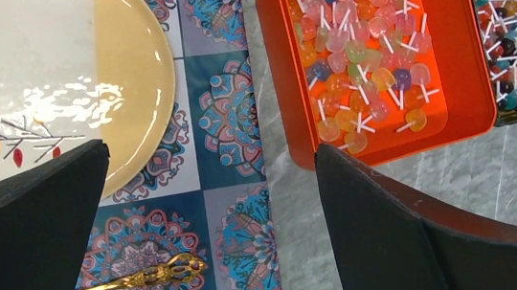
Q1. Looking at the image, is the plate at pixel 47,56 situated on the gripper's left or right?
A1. left

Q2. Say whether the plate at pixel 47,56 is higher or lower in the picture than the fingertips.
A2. higher

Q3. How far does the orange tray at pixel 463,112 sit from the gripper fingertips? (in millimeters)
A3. 329 mm

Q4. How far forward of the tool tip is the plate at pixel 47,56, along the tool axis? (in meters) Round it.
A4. 0.14 m

